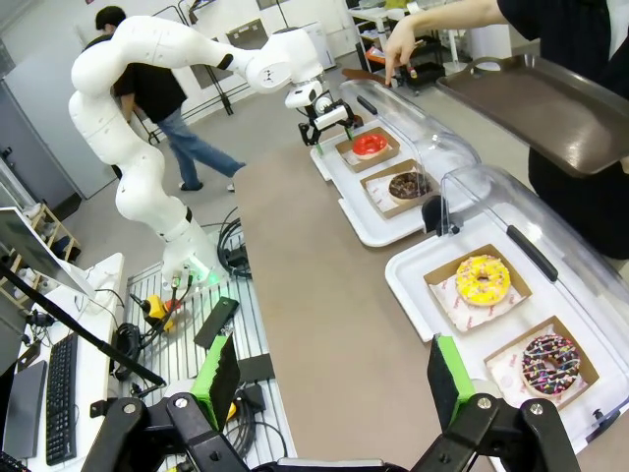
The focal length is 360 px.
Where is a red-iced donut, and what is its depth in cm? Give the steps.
Location: (370, 147)
Opposite edges: (354, 151), (387, 140)
Apparent span = sqrt((387 - 354)^2 + (151 - 140)^2) = 35 px
True span: about 9.1 cm
Depth = focal length * true span / apparent span = 360 * 9.1 / 35 = 93.6 cm
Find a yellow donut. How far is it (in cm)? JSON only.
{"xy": [484, 280], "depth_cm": 54.3}
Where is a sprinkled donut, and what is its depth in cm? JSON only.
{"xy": [551, 361], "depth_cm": 40.6}
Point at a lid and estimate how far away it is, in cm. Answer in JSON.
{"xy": [577, 289], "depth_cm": 48.5}
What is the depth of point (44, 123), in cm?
331.7
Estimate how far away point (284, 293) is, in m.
0.711
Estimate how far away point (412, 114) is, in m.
0.683
